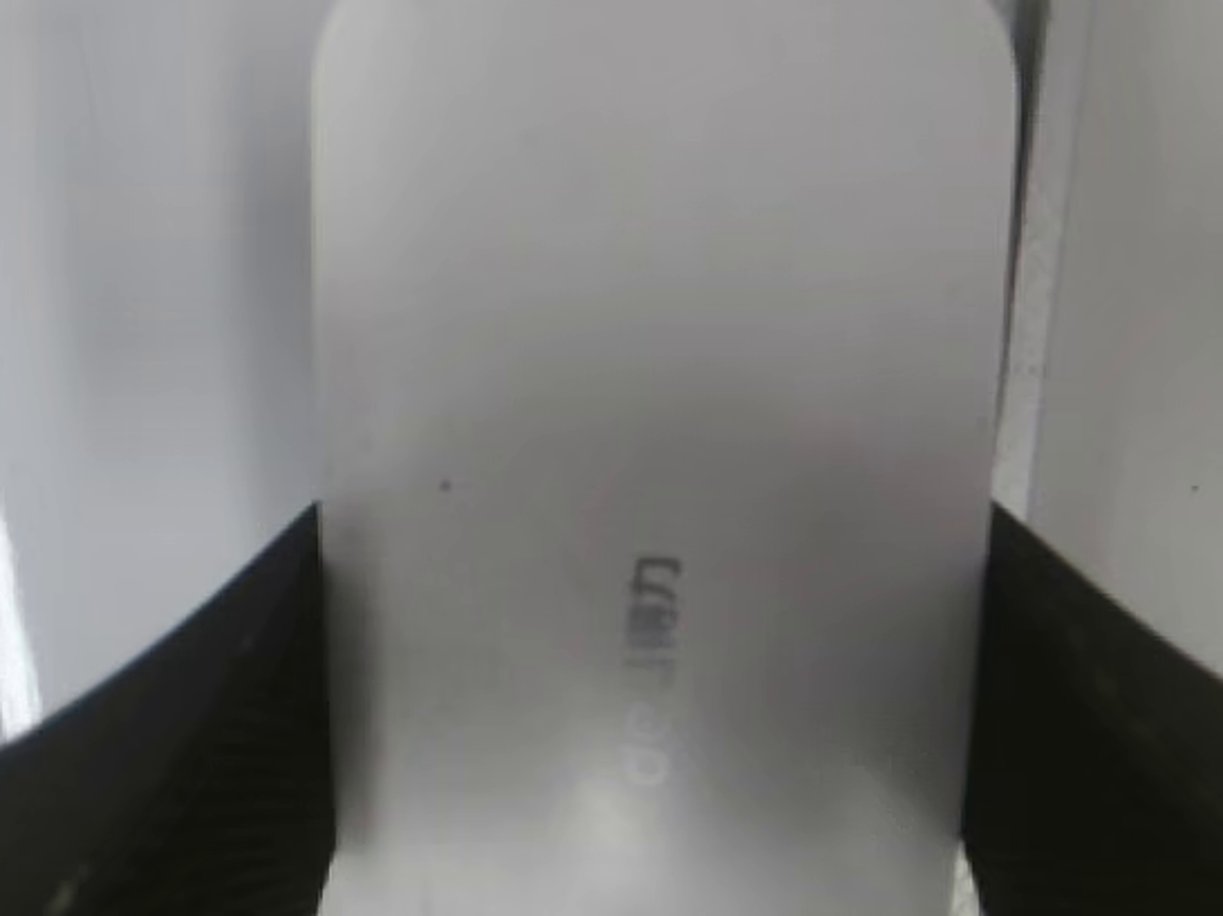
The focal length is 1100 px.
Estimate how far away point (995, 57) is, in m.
0.092
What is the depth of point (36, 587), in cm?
14.3
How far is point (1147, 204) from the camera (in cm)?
13.5
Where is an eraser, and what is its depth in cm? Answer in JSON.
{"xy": [652, 334], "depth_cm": 9.3}
